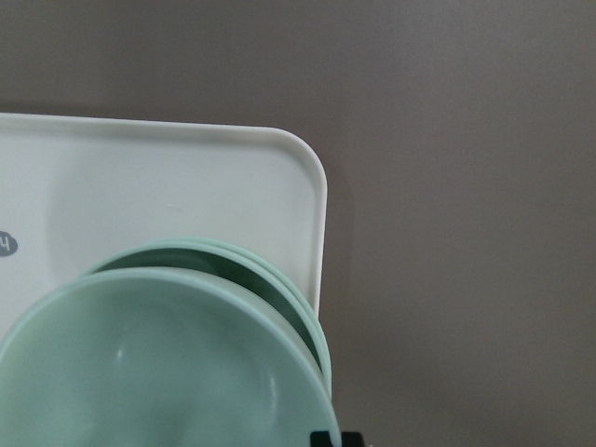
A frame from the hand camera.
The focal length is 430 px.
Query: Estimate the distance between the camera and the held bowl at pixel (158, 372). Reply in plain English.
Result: From the viewpoint of this photo, the held bowl at pixel (158, 372) is 20 cm away.
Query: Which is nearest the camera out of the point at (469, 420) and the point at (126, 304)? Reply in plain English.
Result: Looking at the point at (469, 420) and the point at (126, 304), the camera sits closer to the point at (126, 304).
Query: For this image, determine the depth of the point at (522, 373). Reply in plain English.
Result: As far as I can tell, the point at (522, 373) is 25 cm from the camera.
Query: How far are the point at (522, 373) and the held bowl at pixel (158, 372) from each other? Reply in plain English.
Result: The estimated distance from the held bowl at pixel (158, 372) to the point at (522, 373) is 21 cm.
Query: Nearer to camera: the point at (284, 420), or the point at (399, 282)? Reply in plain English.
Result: Of the point at (399, 282) and the point at (284, 420), the one nearer the lens is the point at (284, 420).
